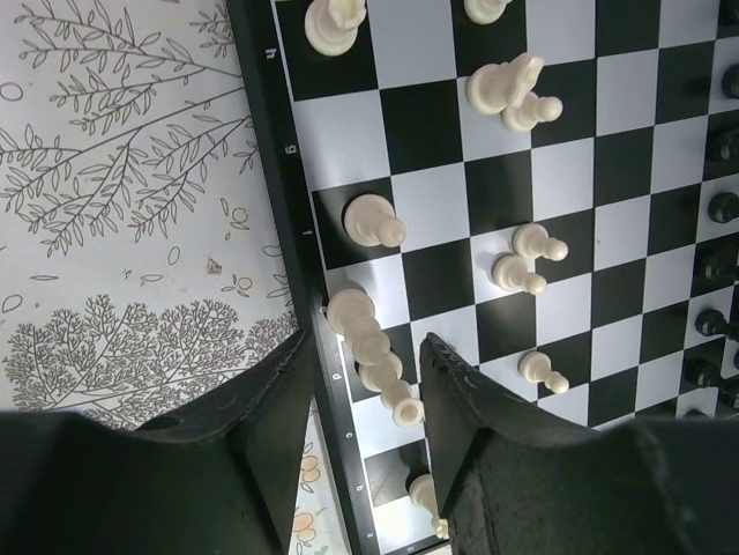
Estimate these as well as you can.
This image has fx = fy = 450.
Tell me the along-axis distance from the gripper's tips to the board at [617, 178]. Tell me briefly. Approximately 8.8 centimetres.
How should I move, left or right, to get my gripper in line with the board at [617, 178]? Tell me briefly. Going by the photo, right.
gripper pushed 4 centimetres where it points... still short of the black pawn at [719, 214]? yes
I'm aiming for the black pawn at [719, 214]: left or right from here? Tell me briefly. From what I can see, right.
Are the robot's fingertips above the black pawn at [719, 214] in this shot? No.
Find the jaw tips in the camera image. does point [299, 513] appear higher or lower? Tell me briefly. In the camera image, point [299, 513] appears lower than the jaw tips.
